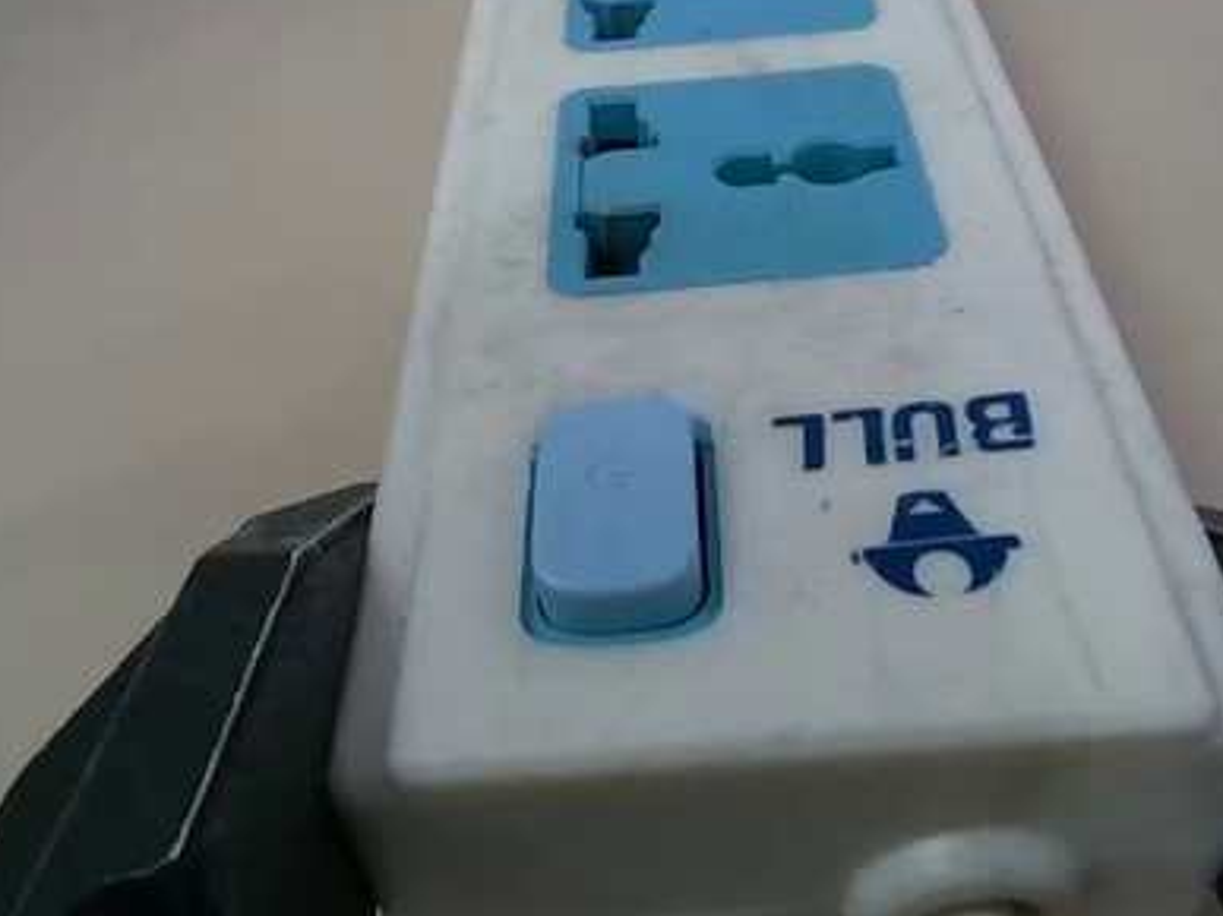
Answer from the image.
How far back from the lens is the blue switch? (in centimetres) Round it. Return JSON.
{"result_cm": 8}

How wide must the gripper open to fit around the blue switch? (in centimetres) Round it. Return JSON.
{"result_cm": 1}

